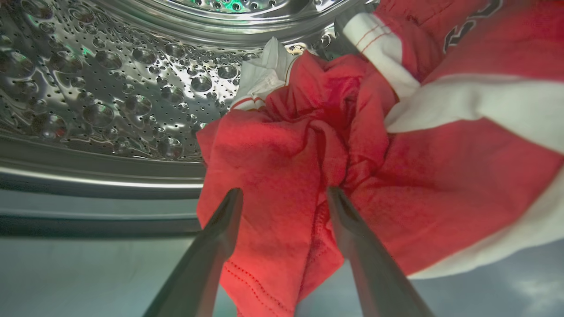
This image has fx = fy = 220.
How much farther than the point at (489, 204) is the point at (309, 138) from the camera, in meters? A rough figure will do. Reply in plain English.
0.05 meters, approximately.
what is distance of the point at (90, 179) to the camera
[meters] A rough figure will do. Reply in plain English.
0.12 meters.
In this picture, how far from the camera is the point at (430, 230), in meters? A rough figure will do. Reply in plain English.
Maybe 0.08 meters.
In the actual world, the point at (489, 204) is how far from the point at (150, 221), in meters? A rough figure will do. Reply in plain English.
My estimate is 0.16 meters.
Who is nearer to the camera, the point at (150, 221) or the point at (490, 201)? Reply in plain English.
The point at (490, 201) is nearer the lens.
